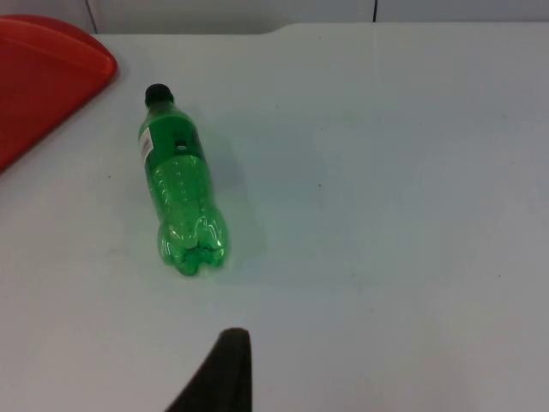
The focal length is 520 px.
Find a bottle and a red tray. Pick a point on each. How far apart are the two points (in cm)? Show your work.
Bottle: pixel (193, 238), depth ≈ 43.2 cm
Red tray: pixel (54, 66), depth ≈ 67.4 cm
Difference across the image ≈ 30.1 cm
Depth difference = 67.4 − 43.2 = 24.2 cm
Distance = √(difference across the image² + depth difference²) = √(30.1² + 24.2²) = 38.6 cm
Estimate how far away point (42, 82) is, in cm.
65.3
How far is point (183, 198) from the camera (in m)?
0.451
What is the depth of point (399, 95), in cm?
62.0
